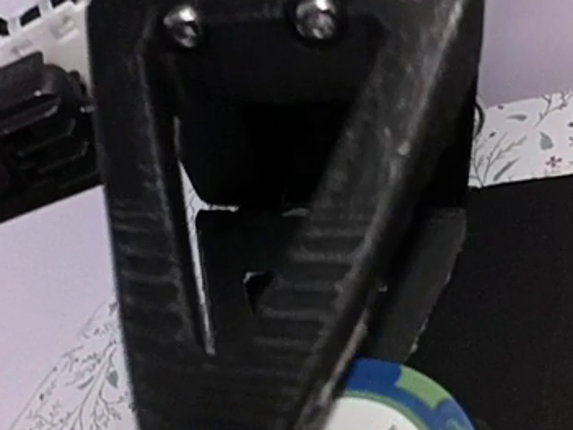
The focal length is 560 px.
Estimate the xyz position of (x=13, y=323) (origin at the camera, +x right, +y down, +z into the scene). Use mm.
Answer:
(-314, 128, 583)

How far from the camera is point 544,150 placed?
1.486 ft

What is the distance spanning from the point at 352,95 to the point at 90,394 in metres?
0.54

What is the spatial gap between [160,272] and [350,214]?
0.080 ft

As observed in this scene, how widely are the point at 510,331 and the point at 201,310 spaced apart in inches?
12.44

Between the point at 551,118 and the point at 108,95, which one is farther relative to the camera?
the point at 551,118

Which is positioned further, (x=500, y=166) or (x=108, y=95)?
(x=500, y=166)

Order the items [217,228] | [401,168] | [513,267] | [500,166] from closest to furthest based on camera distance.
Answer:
1. [401,168]
2. [217,228]
3. [513,267]
4. [500,166]

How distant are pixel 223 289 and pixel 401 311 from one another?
3.9 cm

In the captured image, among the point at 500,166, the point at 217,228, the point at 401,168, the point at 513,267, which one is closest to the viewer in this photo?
the point at 401,168

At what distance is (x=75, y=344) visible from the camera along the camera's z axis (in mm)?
627

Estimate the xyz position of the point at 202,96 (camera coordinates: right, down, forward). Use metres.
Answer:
(-0.014, -0.020, 0.091)

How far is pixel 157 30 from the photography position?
0.268ft

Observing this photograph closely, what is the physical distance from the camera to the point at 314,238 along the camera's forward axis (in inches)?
2.56

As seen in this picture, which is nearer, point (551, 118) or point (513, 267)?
point (513, 267)

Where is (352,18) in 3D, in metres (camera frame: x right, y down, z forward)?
(0.009, -0.028, 0.075)

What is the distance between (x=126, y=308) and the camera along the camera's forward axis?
66mm

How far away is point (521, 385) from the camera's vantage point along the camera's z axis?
30.0cm

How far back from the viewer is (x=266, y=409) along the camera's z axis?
0.06 meters

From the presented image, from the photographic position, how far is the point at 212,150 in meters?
0.10

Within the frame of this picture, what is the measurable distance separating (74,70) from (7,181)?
3.4 centimetres

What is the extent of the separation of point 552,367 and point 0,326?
1.824 ft

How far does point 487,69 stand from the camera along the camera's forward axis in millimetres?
578
